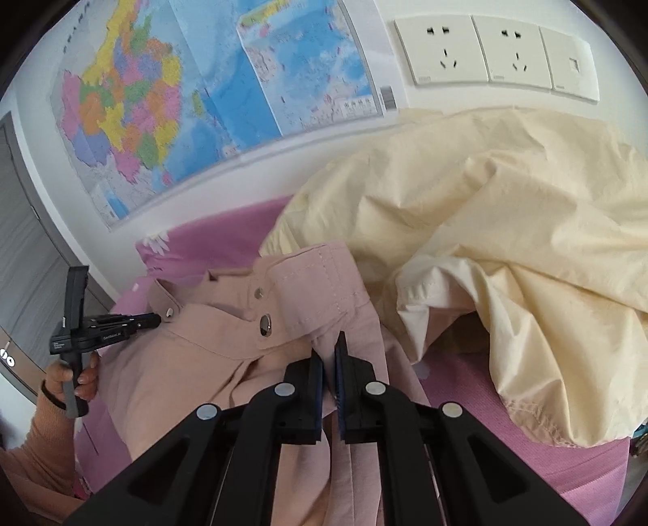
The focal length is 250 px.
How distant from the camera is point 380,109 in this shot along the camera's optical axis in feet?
0.740

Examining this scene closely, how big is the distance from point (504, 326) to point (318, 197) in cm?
18.2

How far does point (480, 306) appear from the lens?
0.097 metres

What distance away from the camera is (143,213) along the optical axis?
479mm

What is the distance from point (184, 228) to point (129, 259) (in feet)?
1.543

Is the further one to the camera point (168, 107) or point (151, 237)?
point (151, 237)

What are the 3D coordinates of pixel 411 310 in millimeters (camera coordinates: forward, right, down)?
(107, 39, 15)

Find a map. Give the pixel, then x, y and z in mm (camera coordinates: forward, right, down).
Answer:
(195, 101), at (258, -190, -256)

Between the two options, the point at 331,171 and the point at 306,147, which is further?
the point at 306,147

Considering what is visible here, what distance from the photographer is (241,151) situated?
0.312 m

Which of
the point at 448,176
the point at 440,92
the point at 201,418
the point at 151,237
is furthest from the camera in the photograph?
the point at 151,237

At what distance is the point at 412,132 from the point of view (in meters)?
0.169

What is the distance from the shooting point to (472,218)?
11.7 centimetres

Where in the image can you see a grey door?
[24,243]

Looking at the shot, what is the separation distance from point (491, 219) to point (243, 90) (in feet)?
1.028

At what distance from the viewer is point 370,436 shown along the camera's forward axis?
63 mm

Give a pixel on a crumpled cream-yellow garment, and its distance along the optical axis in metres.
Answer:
(506, 227), 0.098 metres

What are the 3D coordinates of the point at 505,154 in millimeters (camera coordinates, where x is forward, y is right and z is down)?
(106, 108, -73)

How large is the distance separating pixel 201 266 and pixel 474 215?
51.0cm

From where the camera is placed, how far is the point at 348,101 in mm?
229
